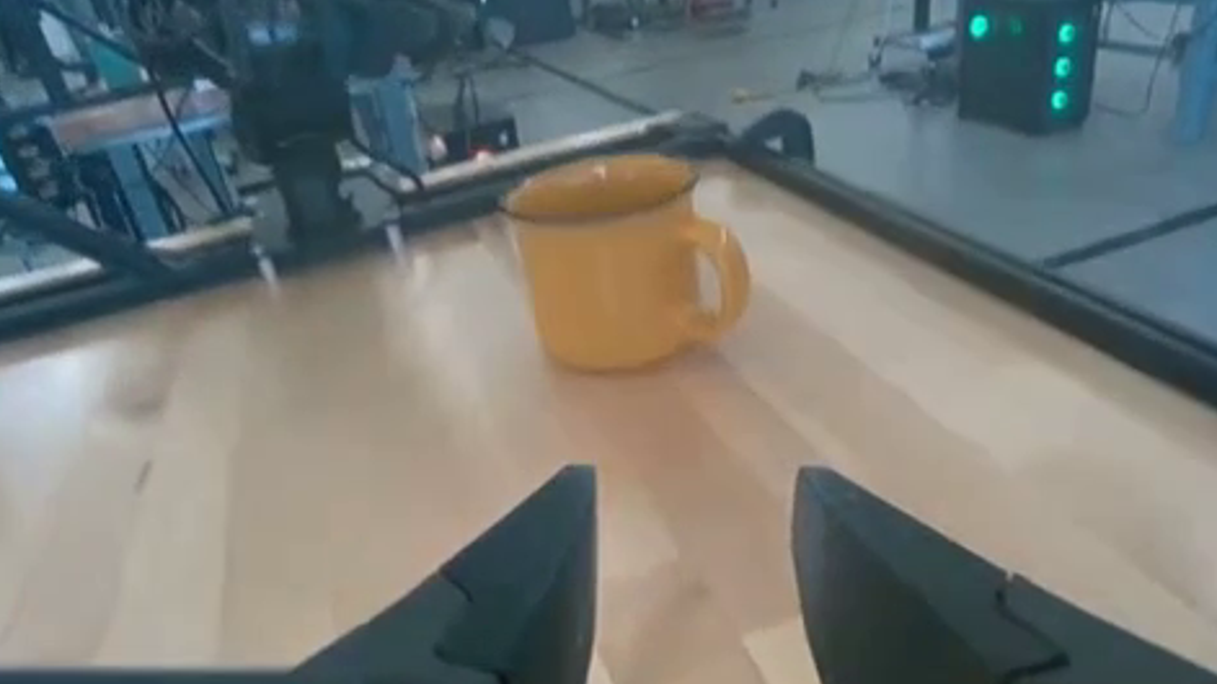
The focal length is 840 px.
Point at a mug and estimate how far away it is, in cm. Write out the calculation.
Position in the image: (613, 236)
Edges: (527, 287), (729, 233)
Span in pixels = sqrt((729 - 527)^2 + (287 - 233)^2) = 209 px
Actual span ≈ 11.1 cm
Distance from the camera = focal length * actual span / span in pixels = 840 * 11.1 / 209 = 44.6 cm
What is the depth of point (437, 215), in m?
0.74
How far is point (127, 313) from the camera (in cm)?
68.1
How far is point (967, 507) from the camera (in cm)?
33.5
